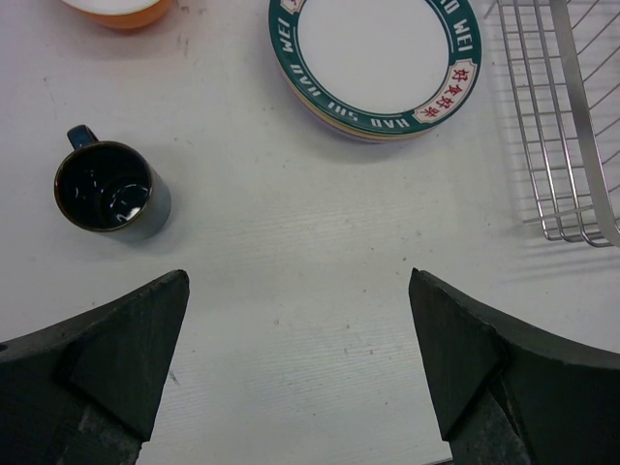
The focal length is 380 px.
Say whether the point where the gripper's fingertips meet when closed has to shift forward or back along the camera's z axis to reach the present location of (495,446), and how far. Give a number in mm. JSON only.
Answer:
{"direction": "back", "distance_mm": 67}

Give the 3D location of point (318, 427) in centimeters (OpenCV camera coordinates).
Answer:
(0.2, 16.8, 32.9)

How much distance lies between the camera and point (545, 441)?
2.57 inches

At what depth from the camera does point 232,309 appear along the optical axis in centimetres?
33.1

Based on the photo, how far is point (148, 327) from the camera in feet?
0.378

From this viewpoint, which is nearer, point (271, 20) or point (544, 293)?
point (271, 20)

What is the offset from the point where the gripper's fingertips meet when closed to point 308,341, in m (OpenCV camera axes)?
(0.001, 0.070, 0.189)

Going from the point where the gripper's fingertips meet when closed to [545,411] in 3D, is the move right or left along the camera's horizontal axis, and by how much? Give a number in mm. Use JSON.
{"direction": "right", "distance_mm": 46}

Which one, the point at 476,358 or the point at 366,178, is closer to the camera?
the point at 476,358

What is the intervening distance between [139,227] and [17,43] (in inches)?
8.74

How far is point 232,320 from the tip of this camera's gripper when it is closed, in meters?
0.199

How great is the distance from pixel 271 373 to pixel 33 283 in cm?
21.2

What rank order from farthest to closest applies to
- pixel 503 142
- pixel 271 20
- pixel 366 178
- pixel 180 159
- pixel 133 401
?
pixel 503 142, pixel 366 178, pixel 180 159, pixel 271 20, pixel 133 401

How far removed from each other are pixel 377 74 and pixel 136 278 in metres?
0.283

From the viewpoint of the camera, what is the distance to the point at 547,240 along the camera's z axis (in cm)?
39.2

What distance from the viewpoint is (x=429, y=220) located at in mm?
372

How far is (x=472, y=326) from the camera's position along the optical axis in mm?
90

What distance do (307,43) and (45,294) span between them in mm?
311

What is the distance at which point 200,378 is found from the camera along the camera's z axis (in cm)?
31.9

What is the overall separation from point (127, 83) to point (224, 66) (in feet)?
0.294

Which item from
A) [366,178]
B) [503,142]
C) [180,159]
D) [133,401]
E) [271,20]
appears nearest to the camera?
[133,401]

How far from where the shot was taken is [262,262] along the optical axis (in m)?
0.340

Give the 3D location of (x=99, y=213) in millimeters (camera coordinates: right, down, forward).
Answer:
(-175, -18, 302)

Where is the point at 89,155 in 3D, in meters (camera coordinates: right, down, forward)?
(-0.158, -0.056, 0.261)

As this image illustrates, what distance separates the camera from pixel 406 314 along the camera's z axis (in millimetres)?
356

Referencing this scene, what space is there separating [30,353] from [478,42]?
1.327ft

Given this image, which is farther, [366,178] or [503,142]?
[503,142]
